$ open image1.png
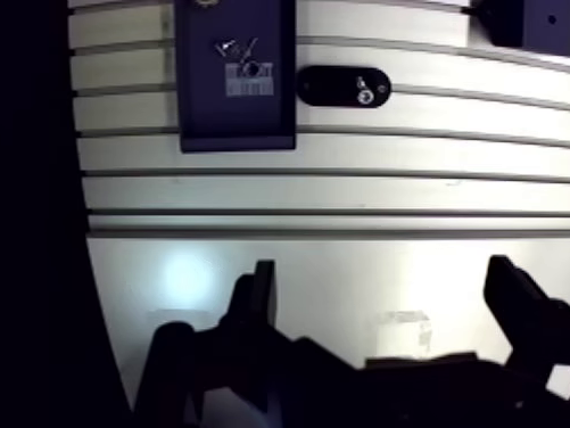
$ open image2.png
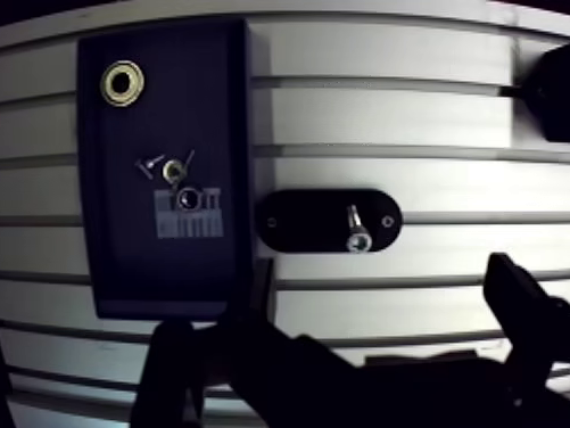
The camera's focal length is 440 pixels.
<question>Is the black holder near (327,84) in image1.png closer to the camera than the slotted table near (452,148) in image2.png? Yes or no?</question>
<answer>No.</answer>
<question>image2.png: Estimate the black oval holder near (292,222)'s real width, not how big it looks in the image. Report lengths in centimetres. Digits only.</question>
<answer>4.6</answer>
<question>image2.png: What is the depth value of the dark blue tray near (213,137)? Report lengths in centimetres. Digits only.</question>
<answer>30.3</answer>
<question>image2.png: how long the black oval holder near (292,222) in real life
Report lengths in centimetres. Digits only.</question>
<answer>10.6</answer>
